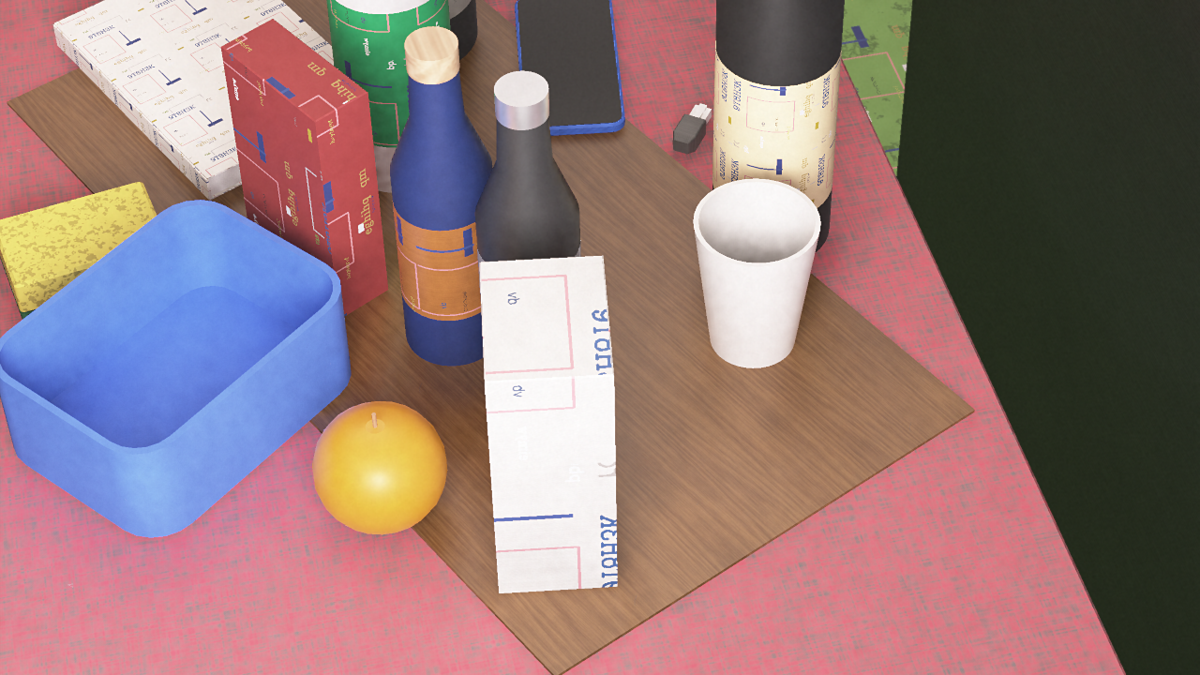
- the cup width (real): 6 cm.
- camera-nearest of the phone and the box at <307, 156>: The box.
- measured depth of the bin: 161 cm.
- length (the cup): 12 cm.
